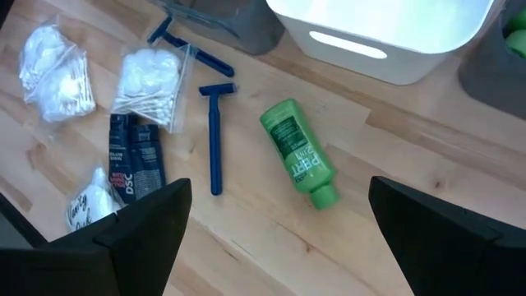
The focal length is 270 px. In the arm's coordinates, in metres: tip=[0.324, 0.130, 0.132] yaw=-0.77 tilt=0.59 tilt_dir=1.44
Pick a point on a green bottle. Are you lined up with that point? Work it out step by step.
Green bottle: at (307, 164)
Spot straight below the gripper: (328, 183)
Offset right in the image: about -0.017 m
Offset up in the image: about 0.016 m
Image right, in the arm's axes = (cos(yaw), sin(yaw)) = (cos(-0.77), sin(-0.77)) = (0.718, -0.696)
Image up, in the arm's axes = (-sin(yaw), cos(yaw)) = (0.696, 0.718)
Move = offset right * image right + offset up * image up = -0.017 * (0.718, -0.696) + 0.016 * (0.696, 0.718) = (-0.001, 0.023) m
New position = tip + move = (0.324, 0.130) + (-0.001, 0.023) = (0.323, 0.153) m
Distance to move = sqrt((-0.001)^2 + 0.023^2) = 0.023 m
Lined up (within 0.02 m)? 0.023 >= 0.02, so no
